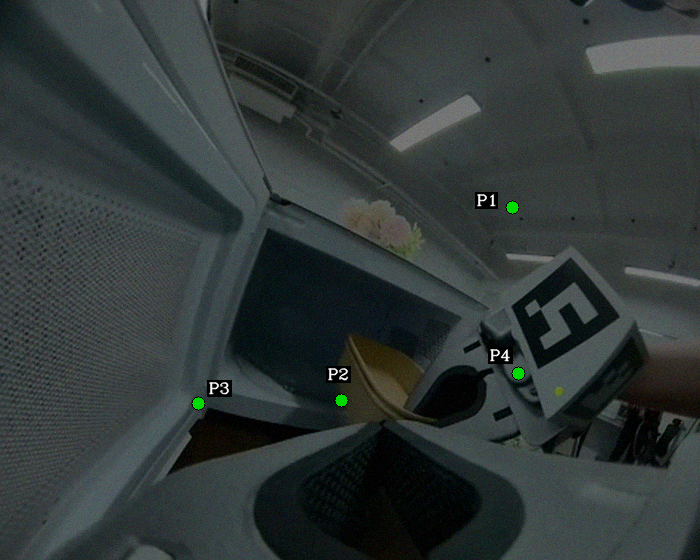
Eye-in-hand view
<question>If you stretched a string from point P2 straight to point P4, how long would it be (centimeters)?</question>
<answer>24.4</answer>
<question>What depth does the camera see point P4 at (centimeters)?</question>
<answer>10.8</answer>
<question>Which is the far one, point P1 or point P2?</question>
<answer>point P1</answer>
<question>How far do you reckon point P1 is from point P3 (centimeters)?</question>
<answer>485.7</answer>
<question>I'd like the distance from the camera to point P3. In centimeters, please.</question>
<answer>17.8</answer>
